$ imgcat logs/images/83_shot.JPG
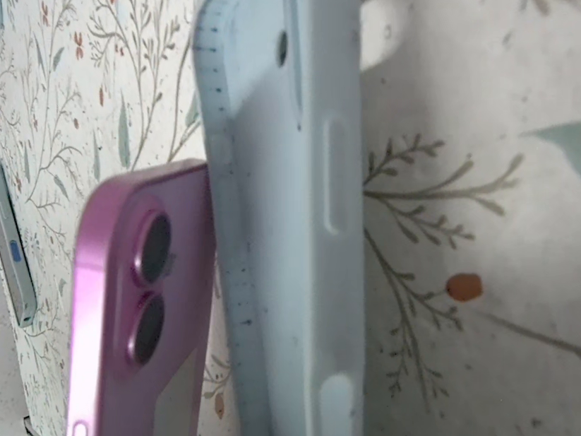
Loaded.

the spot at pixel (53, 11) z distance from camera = 28.9 cm
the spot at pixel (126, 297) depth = 10.8 cm
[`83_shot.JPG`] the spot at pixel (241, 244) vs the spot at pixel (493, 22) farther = the spot at pixel (241, 244)
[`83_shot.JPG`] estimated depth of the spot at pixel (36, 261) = 44.6 cm
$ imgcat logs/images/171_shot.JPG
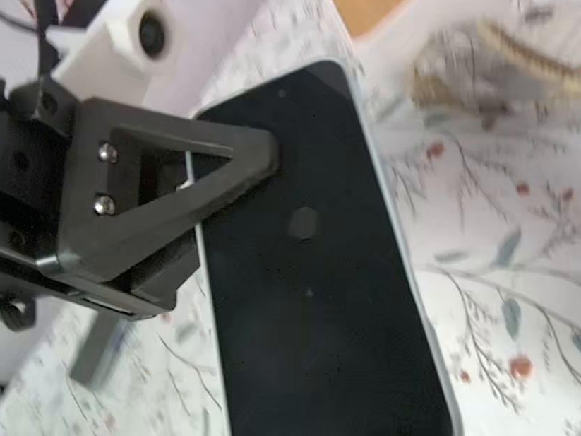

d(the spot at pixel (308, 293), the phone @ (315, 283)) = 0.4 cm
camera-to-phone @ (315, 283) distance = 15.3 cm
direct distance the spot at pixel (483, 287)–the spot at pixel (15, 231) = 23.3 cm
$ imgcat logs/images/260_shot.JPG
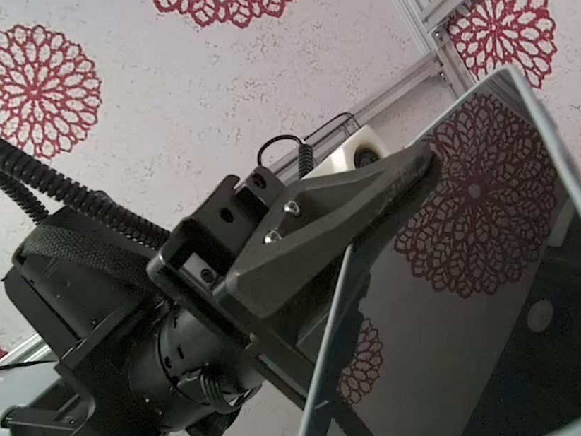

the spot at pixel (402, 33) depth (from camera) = 79.4 cm
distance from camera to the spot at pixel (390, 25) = 79.1 cm
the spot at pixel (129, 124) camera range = 72.2 cm
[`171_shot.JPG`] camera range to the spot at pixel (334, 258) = 15.4 cm
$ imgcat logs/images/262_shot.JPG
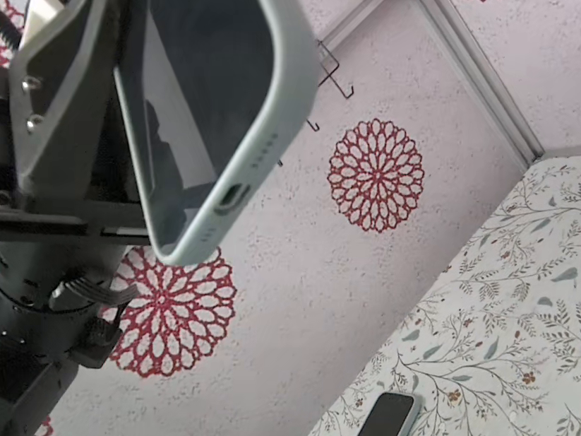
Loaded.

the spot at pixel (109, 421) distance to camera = 69.1 cm
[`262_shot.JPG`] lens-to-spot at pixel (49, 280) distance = 22.8 cm
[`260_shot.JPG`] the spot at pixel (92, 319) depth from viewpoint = 23.7 cm
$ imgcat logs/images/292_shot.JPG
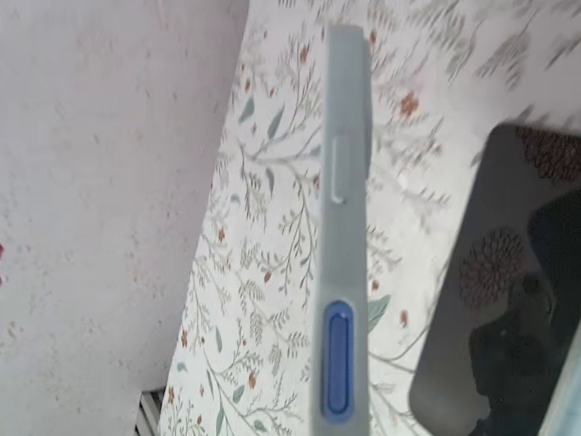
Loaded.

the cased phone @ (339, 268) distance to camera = 9.0 cm
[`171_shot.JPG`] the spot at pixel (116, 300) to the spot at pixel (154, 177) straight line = 4.9 cm
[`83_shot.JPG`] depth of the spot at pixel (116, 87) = 22.7 cm
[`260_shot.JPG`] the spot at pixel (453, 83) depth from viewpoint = 78.5 cm
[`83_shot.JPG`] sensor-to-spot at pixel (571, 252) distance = 7.3 cm
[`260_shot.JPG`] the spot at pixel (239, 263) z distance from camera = 17.3 cm
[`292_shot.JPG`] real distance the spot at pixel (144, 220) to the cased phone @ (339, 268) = 51.2 cm
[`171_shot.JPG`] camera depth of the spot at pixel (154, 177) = 18.9 cm
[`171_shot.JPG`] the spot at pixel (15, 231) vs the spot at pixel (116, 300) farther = the spot at pixel (116, 300)
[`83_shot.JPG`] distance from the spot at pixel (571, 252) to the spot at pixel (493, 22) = 3.9 cm
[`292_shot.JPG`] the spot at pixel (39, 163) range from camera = 50.8 cm
